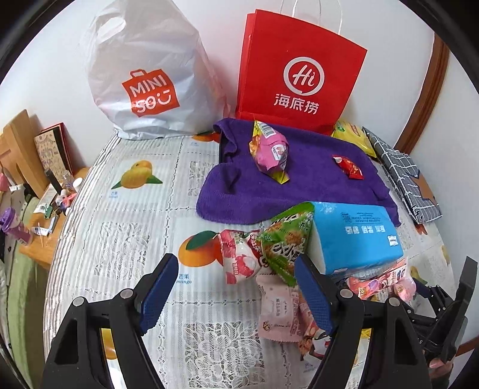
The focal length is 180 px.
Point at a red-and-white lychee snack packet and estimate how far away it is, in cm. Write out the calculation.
Position in the image: (240, 250)
Endpoints: (223, 257), (260, 253)
Size in the image = sqrt((260 - 223)**2 + (257 - 253)**2) = 37 px
Physical size ~ 3.9 cm
Distance from the camera = focal length * physical size / size in the image = 180 * 3.9 / 37 = 19.0 cm
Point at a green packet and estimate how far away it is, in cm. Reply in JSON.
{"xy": [283, 241], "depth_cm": 17.5}
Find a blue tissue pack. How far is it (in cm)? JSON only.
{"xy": [351, 238], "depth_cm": 17.1}
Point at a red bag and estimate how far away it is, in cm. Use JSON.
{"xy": [300, 70], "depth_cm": 25.6}
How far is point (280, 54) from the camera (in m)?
0.234
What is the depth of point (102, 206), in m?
0.221
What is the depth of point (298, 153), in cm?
34.7
